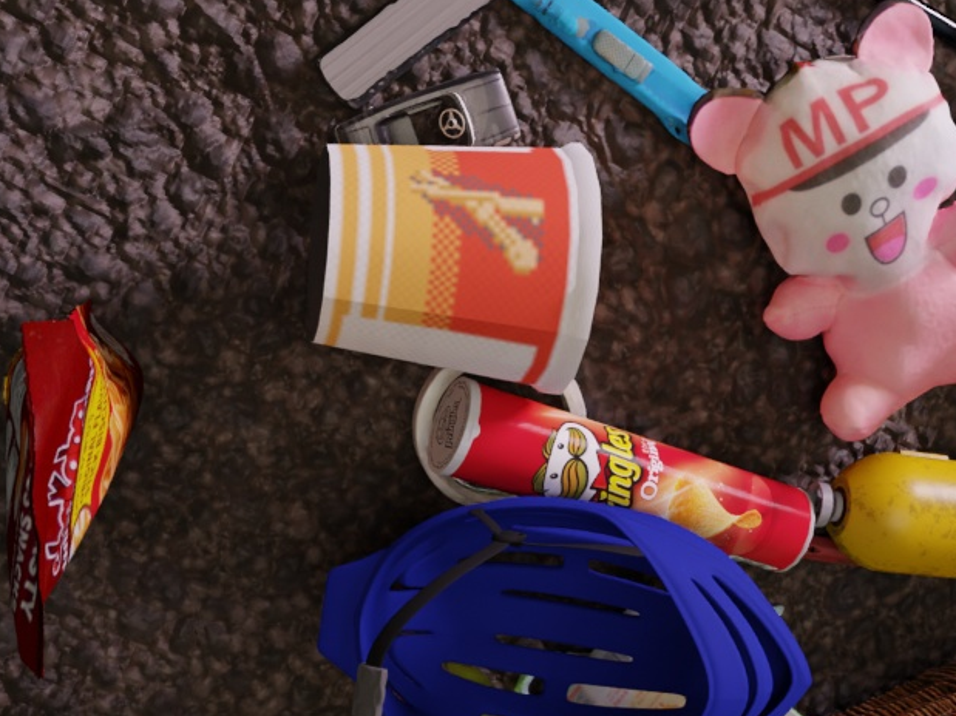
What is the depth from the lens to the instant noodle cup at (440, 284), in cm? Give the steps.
Opposite edges: (322, 267), (600, 267)
Physical size across the line of sight ≈ 13.6 cm
Size in pixels = 600 - 322 = 278 px
Focal length ≈ 1420 px
Distance from the camera = focal length · physical size / size in pixels = 1420 · 13.6 / 278 = 69.5 cm
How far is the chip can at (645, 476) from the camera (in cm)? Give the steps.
Opposite edges: (413, 420), (808, 551)
Physical size across the line of sight ≈ 22.5 cm
Size in pixels = √((808 - 413)² + (551 - 420)²) = 416 px
Distance from the camera = focal length · physical size / size in pixels = 1420 · 22.5 / 416 = 76.8 cm
